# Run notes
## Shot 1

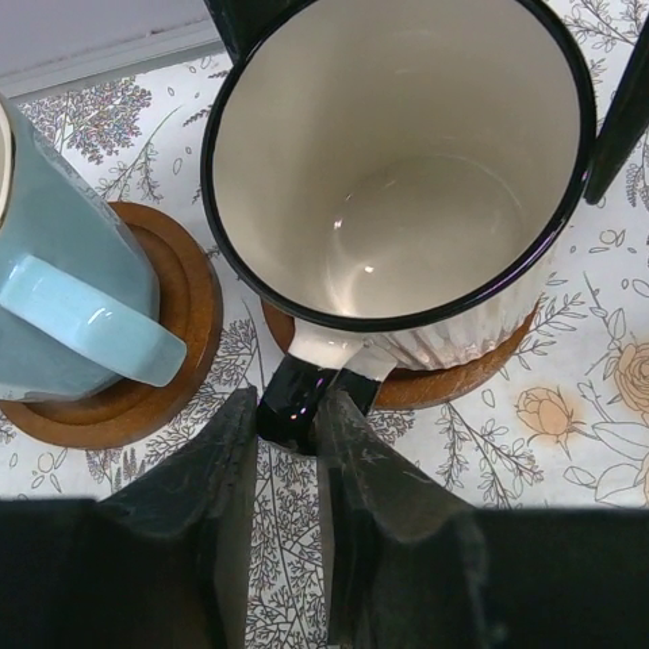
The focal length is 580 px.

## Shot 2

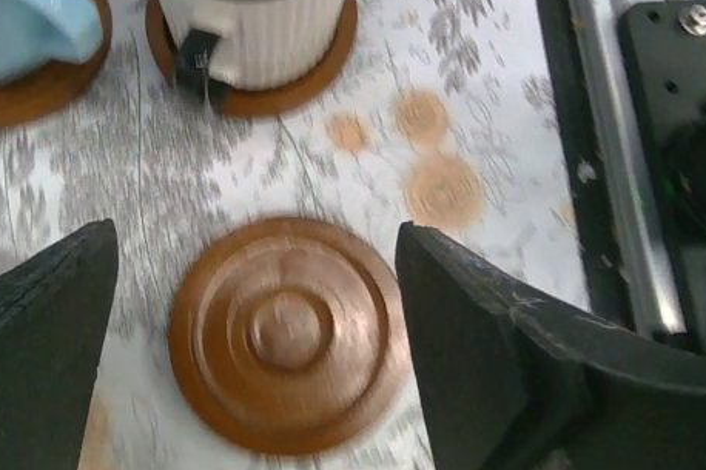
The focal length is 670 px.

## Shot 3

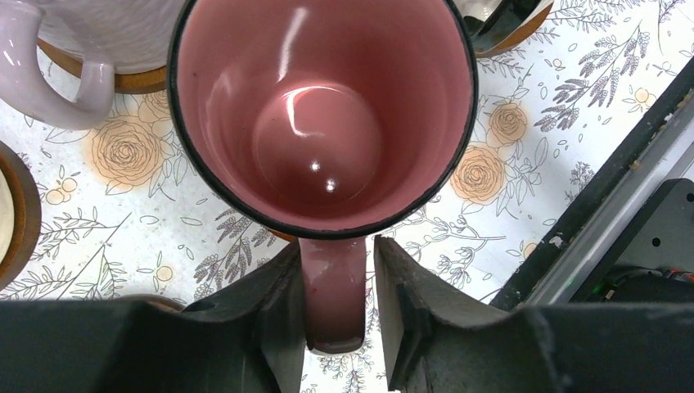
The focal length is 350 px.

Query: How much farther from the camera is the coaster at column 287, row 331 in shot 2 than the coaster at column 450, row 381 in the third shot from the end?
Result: 9.2 centimeters.
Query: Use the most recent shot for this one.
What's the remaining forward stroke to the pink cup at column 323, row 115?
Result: ~3.1 centimeters.
